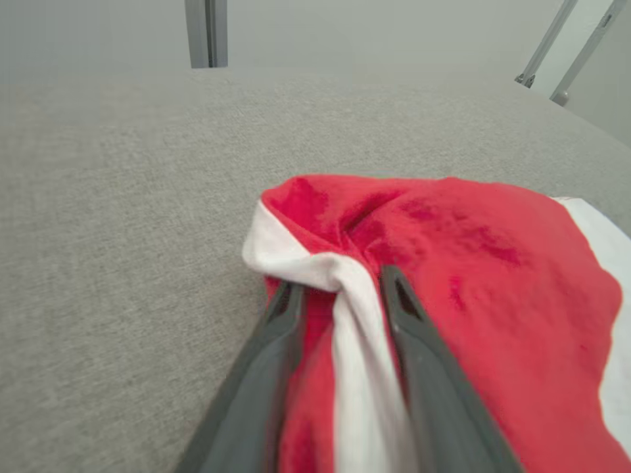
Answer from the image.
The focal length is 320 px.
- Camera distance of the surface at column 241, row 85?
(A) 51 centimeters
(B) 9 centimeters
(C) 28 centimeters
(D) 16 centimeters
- C
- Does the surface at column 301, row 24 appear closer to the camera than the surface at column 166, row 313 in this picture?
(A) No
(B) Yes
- A
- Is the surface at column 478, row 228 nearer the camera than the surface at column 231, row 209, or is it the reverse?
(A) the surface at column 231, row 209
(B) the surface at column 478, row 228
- B
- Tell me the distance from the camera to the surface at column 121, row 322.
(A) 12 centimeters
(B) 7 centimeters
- A
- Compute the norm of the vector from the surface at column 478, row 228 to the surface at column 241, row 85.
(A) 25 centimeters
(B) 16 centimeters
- A
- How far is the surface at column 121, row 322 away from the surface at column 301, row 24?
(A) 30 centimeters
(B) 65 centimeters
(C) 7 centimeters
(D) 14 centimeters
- B
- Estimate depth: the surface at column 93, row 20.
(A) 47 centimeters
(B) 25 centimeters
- A
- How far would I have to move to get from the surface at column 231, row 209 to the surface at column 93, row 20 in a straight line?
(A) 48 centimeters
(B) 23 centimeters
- A
